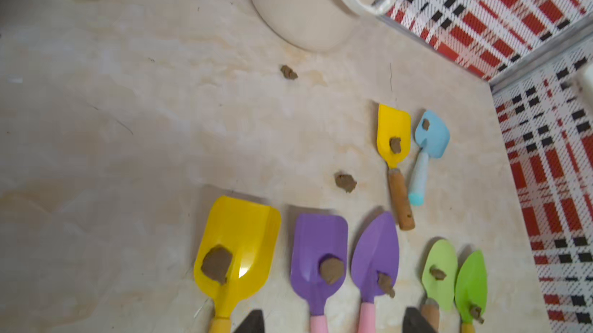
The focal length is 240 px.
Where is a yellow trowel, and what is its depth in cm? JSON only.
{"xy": [243, 224], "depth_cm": 24.6}
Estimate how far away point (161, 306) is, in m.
0.209
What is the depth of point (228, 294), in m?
0.229
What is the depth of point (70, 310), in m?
0.183
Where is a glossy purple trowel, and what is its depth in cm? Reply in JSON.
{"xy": [320, 237], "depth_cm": 28.4}
